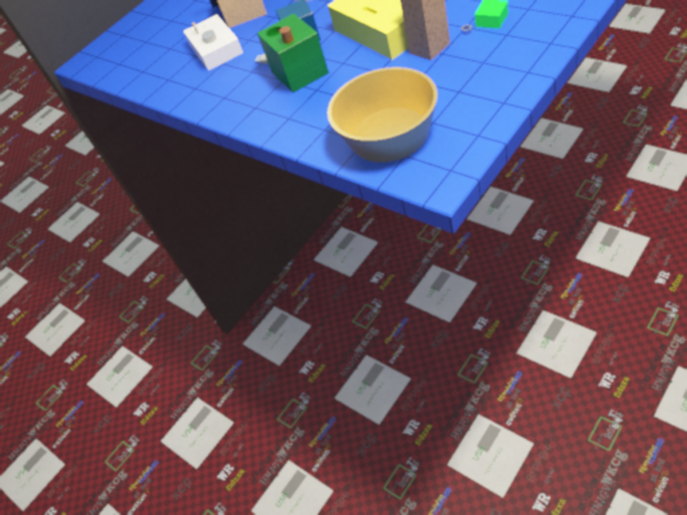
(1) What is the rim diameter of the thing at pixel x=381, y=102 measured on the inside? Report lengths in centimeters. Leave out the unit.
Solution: 11.8
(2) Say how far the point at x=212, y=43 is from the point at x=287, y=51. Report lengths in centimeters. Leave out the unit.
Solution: 17.8
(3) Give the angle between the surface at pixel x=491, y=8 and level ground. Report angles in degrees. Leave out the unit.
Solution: 2
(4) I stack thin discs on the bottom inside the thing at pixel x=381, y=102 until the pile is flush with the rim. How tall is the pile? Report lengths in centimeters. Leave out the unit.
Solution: 4.5
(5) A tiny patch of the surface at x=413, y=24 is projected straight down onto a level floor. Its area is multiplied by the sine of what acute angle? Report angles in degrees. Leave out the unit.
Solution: 0
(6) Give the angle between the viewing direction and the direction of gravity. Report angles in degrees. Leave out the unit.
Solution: 41
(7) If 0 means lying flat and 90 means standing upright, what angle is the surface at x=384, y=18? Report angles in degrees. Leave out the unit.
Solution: 0
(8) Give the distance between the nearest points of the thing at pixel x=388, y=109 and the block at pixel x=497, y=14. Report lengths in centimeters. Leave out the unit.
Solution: 16.0
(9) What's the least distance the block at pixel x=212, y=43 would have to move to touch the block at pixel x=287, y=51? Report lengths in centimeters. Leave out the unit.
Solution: 7.9
